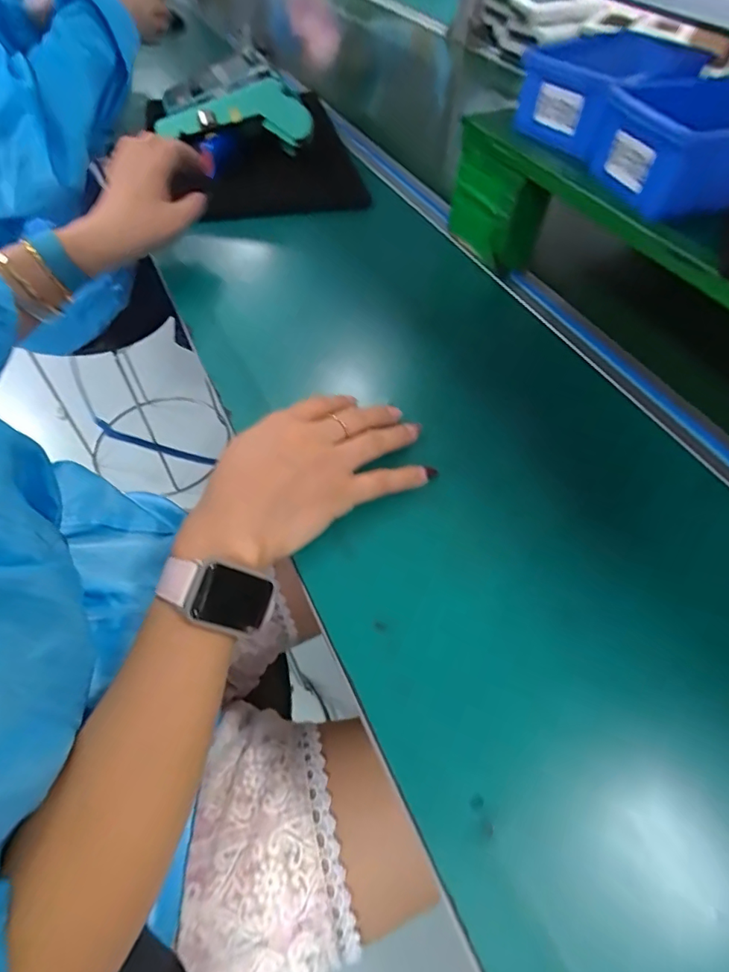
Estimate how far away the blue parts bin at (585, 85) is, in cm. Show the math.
Edges: (514, 127), (708, 55)
True span ≈ 16.9 cm
Apparent span = √((708 - 514)² + (127 - 55)²) = 207 px
Focal length ≈ 470 px
Distance from the camera = focal length · true span / apparent span = 470 · 16.9 / 207 = 38.4 cm
